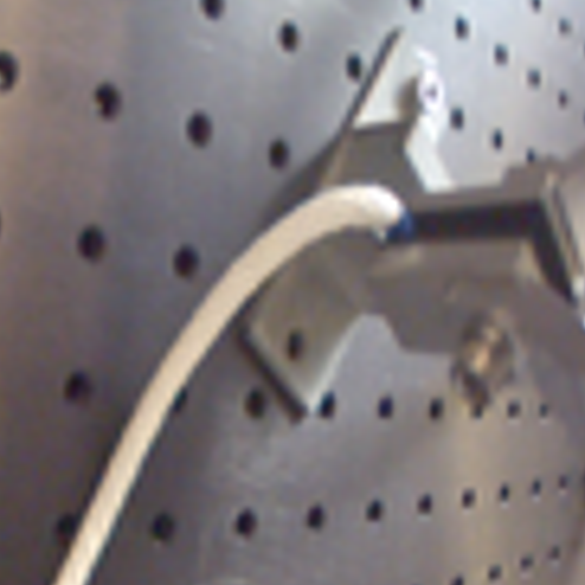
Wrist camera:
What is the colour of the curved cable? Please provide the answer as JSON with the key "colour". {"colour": "white"}
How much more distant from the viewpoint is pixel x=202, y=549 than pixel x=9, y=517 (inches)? 1.2
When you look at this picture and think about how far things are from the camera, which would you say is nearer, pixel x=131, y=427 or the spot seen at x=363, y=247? pixel x=131, y=427
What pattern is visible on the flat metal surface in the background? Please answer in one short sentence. The surface has rows of small, dark, round holes.
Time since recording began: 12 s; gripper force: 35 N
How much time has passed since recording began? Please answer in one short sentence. The time since recording began is 12 seconds.
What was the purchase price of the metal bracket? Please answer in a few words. The photo cannot show that.
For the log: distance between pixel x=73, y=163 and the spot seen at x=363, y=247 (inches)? 2.8
